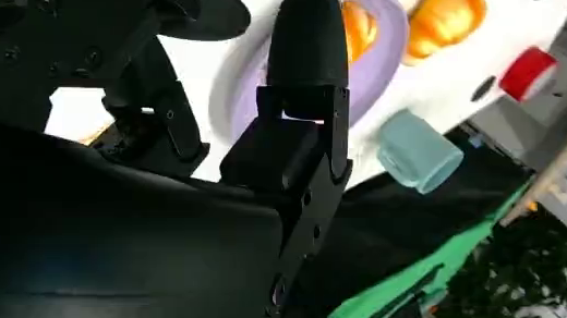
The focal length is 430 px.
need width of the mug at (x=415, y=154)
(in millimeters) 113 mm
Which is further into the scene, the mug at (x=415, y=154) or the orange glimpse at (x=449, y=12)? the mug
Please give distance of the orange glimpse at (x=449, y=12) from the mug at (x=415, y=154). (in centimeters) 19.8 cm
